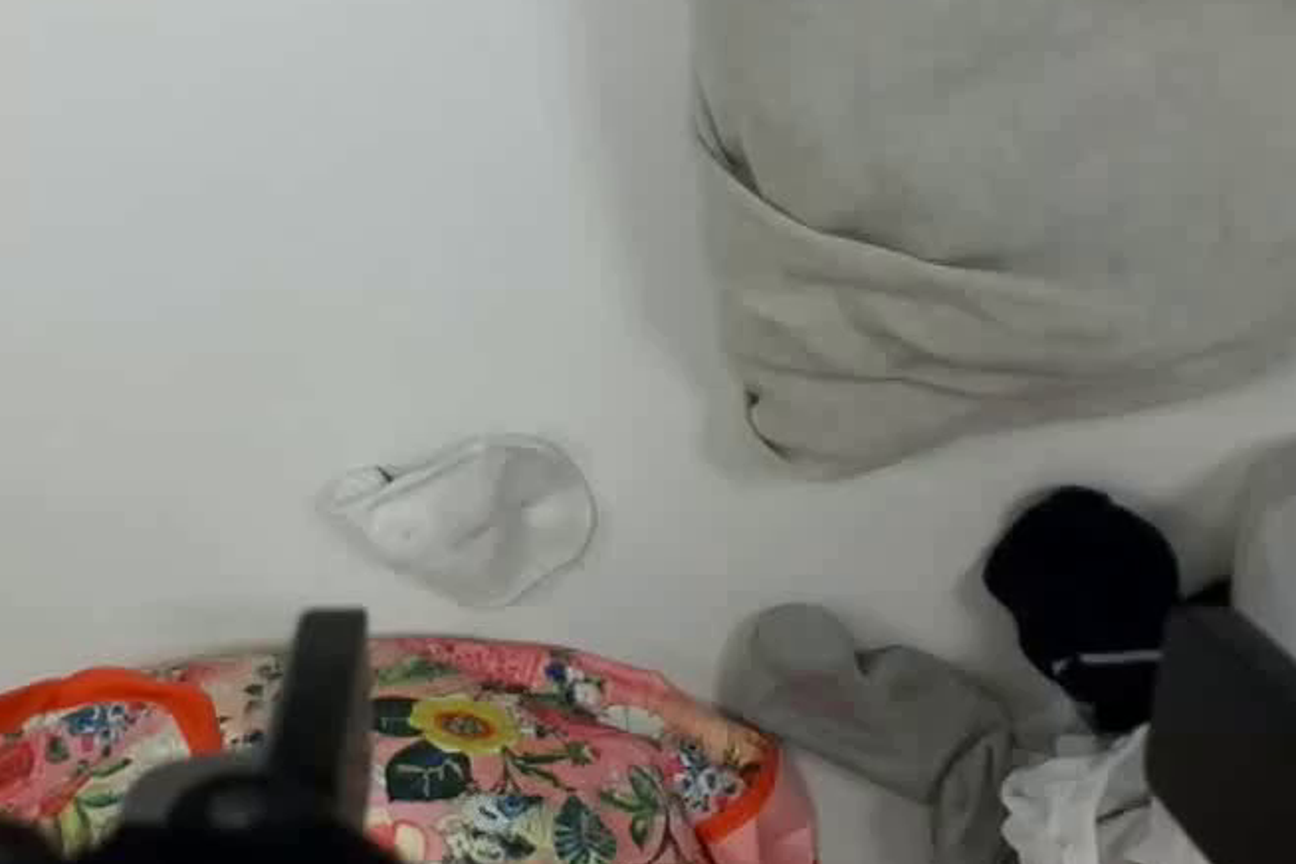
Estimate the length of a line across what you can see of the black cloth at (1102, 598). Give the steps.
Physical span ~ 6.8 cm
Opposite edges: (1035, 662), (1164, 541)
Span in the image = sqrt((1164 - 1035)**2 + (662 - 541)**2) = 177 px
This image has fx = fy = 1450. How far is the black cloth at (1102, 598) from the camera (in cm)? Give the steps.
Depth = focal length * physical span / span in the image = 1450 * 6.8 / 177 = 55.7 cm
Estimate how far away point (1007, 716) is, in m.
0.622
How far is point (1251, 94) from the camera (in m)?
0.443
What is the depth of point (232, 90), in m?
0.542
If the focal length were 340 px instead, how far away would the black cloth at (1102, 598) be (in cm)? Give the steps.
Depth = focal length * physical span / span in the image = 340 * 6.8 / 177 = 13.1 cm
